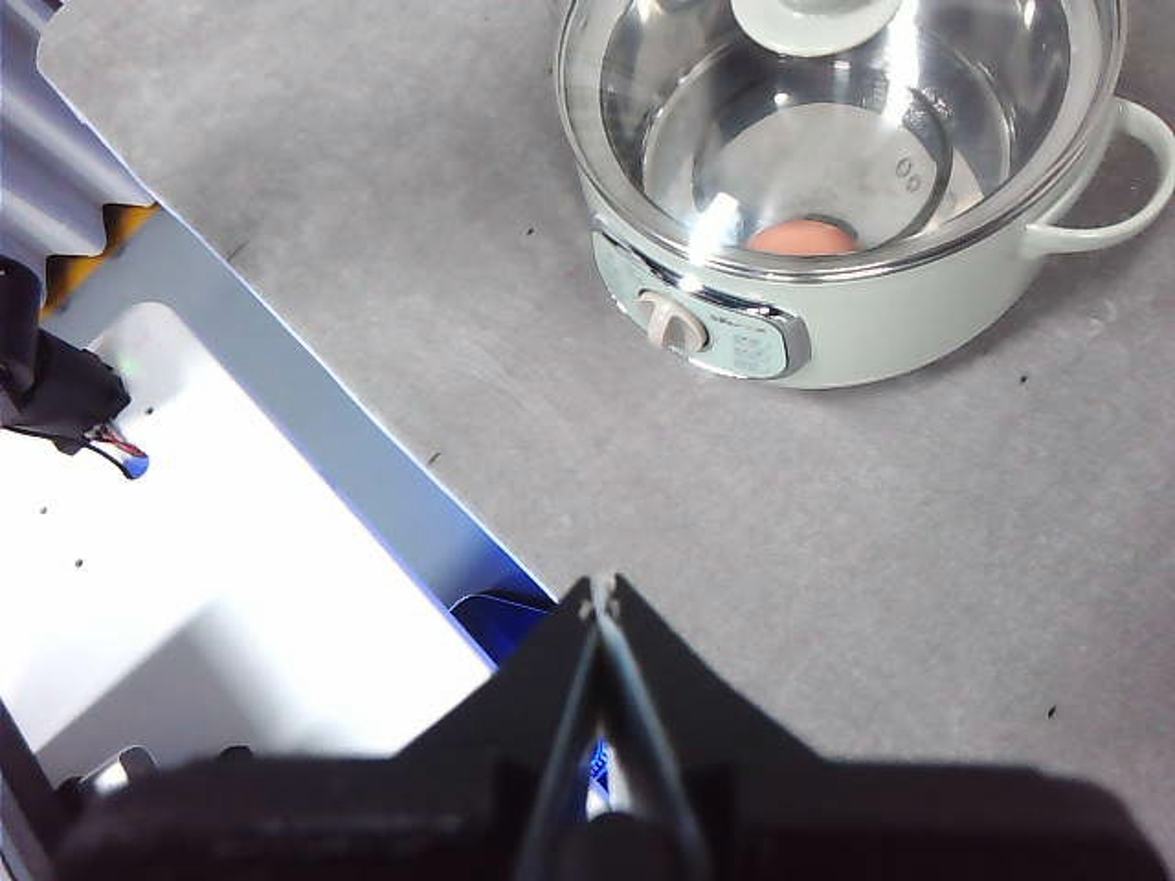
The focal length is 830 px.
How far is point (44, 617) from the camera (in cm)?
50.3
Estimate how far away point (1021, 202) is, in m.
0.324
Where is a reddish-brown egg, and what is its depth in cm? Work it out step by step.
Location: (803, 239)
Edge pixels: (753, 237), (852, 237)
Size in the image = 852 - 753 = 99 px
Real size: about 5.3 cm
Depth = focal length * real size / size in the image = 830 * 5.3 / 99 = 44.4 cm
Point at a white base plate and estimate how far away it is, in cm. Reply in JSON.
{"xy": [202, 533], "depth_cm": 49.8}
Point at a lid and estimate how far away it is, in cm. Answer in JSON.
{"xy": [955, 111], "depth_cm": 44.3}
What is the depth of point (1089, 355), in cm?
43.3
